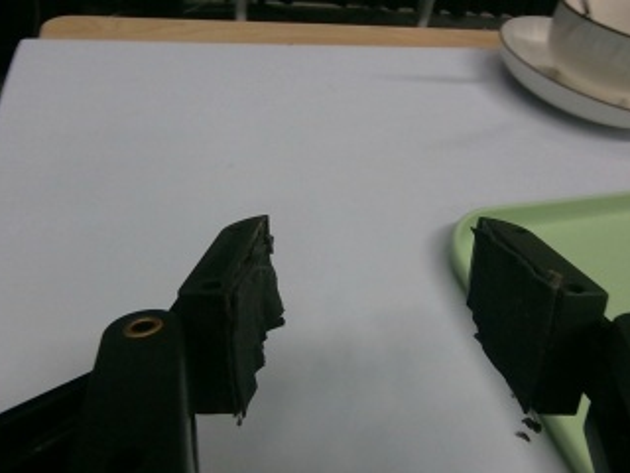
Could you tell me how far apart the cup at (627, 38) and the surface at (400, 93) really are? Tell me briefly.
Close to 0.164 m.
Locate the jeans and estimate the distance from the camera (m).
I can't spot any jeans.
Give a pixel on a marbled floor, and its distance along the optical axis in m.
I don't see a marbled floor.
